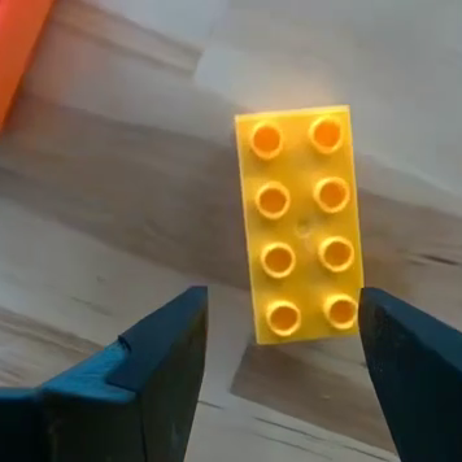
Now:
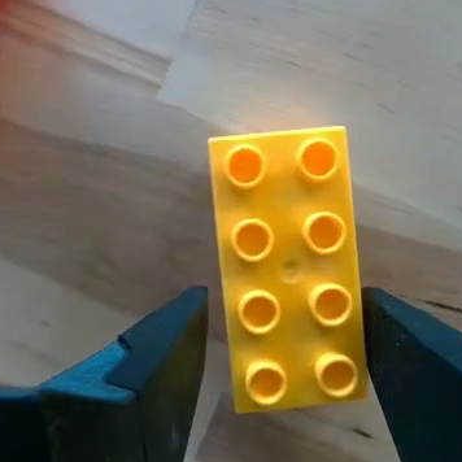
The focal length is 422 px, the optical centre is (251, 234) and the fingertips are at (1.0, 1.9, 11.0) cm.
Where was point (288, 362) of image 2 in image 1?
[302, 301]
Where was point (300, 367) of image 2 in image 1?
[311, 305]
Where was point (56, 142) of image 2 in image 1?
[104, 122]
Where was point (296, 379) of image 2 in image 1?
[308, 315]
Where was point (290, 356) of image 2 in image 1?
[303, 296]
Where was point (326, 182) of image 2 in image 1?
[333, 153]
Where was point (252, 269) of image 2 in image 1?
[272, 225]
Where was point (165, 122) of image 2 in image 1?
[197, 103]
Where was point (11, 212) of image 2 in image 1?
[66, 183]
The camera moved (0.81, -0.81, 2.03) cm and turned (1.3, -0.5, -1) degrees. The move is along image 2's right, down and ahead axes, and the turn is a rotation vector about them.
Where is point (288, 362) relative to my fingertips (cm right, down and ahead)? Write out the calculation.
Match in image 1: (302, 301)
Lens distortion: small
With the camera's turn undone = (302, 301) rotated by (-1.3, 0.5, 1) degrees = (305, 312)
Shift in y = 312 - 362 = -50 px
Pixels from centre = 312 - 234 = 78 px
Depth = (focal length * move down - pixels from centre * move ahead) / shift = (422 * (-0.81) - 78 * 2.03) / (-50) = (-341.82 - 158.34) / (-50) = -500.16 / (-50) = 10.0 cm
Right of the camera = (x - centre x) * depth / focal length = (288 - 251) * 10.0 / 422 = 0.9 cm
Down from the camera = (y - centre y) * depth / focal length = (362 - 234) * 10.0 / 422 = 3.0 cm
From the fingertips = (right, down, depth) - fingertips = (0.9, 3.0, 10.0) - (1.0, 1.9, 11.0) = (-0.1, 1.1, -1.0) cm
Would closing now pinch that exact spot? yes
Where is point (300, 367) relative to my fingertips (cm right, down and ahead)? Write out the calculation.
Match in image 1: (311, 305)
Lens distortion: small
With the camera's turn undone = (311, 305) rotated by (-1.3, 0.5, 1) degrees = (314, 316)
Shift in y = 316 - 367 = -51 px
Pixels from centre = 316 - 234 = 82 px
Depth = (focal length * move down - pixels from centre * move ahead) / shift = (422 * (-0.81) - 82 * 2.03) / (-51) = (-341.82 - 166.46) / (-51) = -508.28 / (-51) = 10.0 cm
Right of the camera = (x - centre x) * depth / focal length = (300 - 251) * 10.0 / 422 = 1.2 cm
Down from the camera = (y - centre y) * depth / focal length = (367 - 234) * 10.0 / 422 = 3.2 cm
From the fingertips = (right, down, depth) - fingertips = (1.2, 3.2, 10.0) - (1.0, 1.9, 11.0) = (0.2, 1.3, -1.0) cm
Would closing now pinch that exact spot? yes
